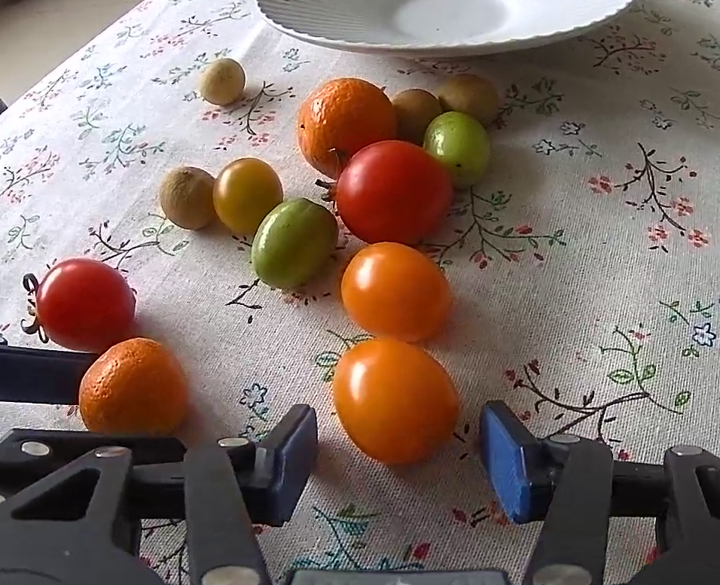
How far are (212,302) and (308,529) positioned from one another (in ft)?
0.309

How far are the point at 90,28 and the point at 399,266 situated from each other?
151.9cm

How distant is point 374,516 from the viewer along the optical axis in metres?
0.148

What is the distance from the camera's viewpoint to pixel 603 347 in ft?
0.550

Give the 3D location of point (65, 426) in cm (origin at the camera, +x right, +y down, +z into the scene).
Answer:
(-10.9, 4.9, 18.3)

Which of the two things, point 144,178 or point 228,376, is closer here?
point 228,376

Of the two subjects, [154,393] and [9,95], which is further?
[9,95]

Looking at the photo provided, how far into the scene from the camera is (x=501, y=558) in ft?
0.445

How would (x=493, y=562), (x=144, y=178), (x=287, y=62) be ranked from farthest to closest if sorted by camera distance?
(x=287, y=62) → (x=144, y=178) → (x=493, y=562)

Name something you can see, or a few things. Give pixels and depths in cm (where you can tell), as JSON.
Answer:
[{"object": "smooth orange tomato", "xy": [397, 400], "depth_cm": 14.2}, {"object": "ribbed white plate", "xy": [581, 1]}]

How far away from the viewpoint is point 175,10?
38.8 centimetres

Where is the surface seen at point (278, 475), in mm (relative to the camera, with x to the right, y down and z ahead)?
(-16, 35, 103)

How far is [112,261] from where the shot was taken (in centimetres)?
22.9

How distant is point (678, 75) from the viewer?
0.246 m

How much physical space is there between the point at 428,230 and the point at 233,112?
146mm

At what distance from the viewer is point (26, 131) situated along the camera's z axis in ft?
1.045

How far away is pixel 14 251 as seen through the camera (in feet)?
0.816

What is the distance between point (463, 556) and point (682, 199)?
162 millimetres
